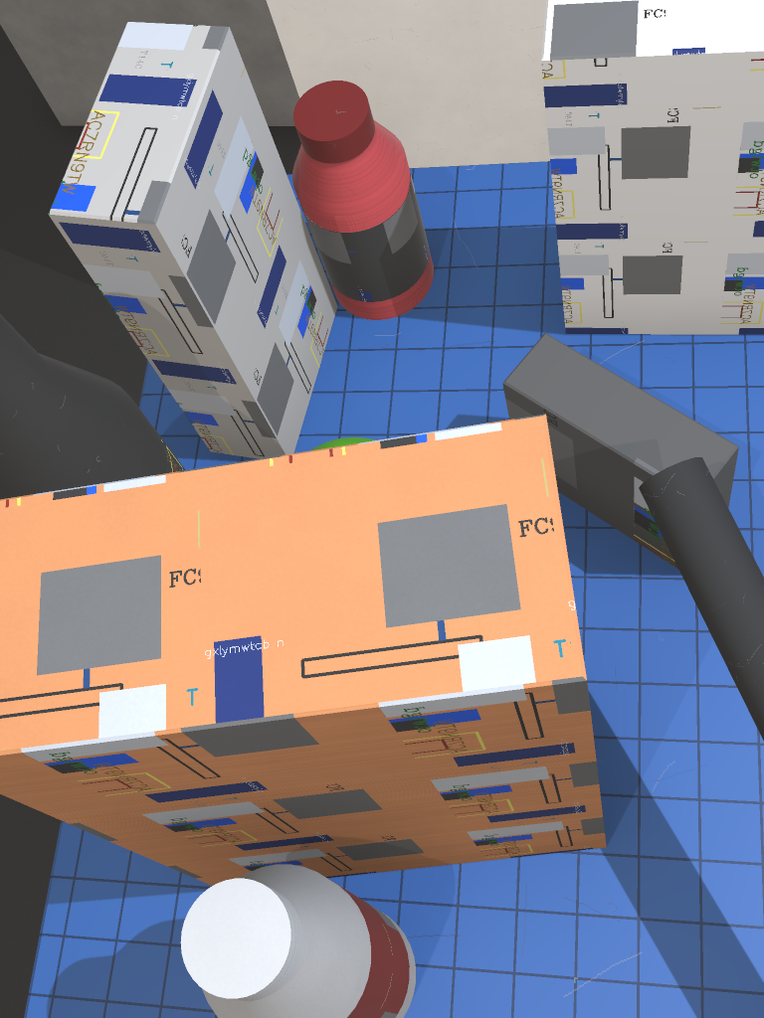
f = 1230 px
depth reading for the box located at (200, 237) - 42.2 cm
the bottle located at (295, 949) depth value - 32.6 cm
point (18, 720) z-depth - 27.7 cm
point (525, 371) depth - 45.9 cm
distance camera to point (41, 770) - 29.0 cm
